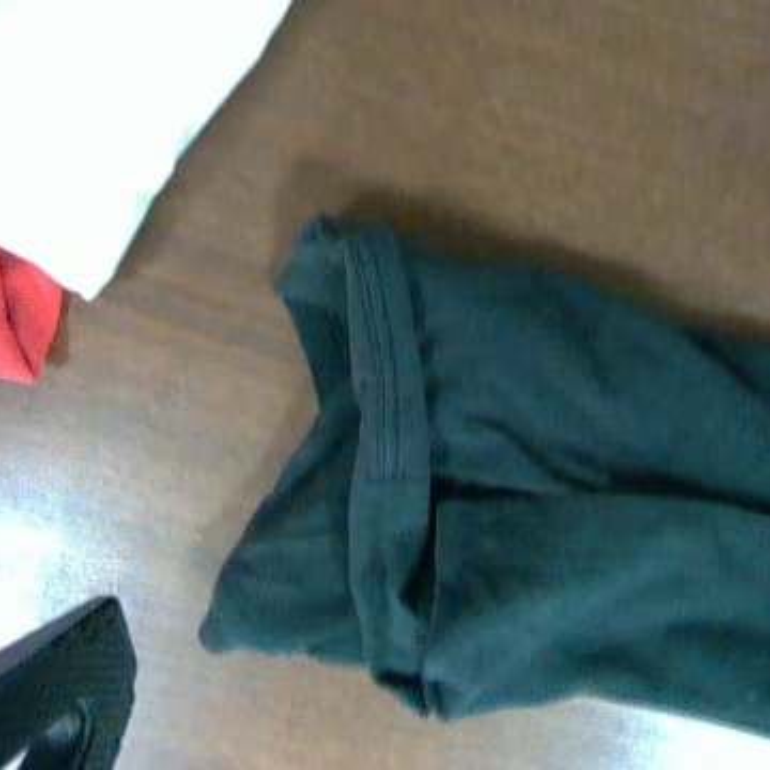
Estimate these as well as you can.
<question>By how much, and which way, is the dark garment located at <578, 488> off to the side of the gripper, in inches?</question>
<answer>It's 1.8in to the right.</answer>
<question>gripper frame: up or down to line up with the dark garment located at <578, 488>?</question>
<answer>For pointing at the dark garment located at <578, 488>, the required vertical shift in the end effector's frame is down.</answer>
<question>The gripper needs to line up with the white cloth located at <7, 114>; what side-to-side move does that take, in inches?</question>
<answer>5.6in to the left to line up with the white cloth located at <7, 114>.</answer>
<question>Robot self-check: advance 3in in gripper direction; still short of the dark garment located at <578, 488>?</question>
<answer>yes</answer>
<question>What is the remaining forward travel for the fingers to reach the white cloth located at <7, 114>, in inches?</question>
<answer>Something like 6.3in.</answer>
